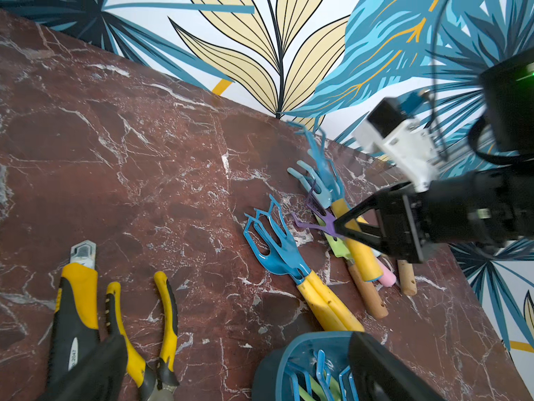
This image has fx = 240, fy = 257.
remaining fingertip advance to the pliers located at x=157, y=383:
5.4 cm.
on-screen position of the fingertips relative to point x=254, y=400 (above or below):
Above.
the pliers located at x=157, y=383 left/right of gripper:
Left.
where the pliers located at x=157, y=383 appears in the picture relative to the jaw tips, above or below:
Below.
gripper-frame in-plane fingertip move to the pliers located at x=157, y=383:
6.8 cm left, 12.6 cm down.
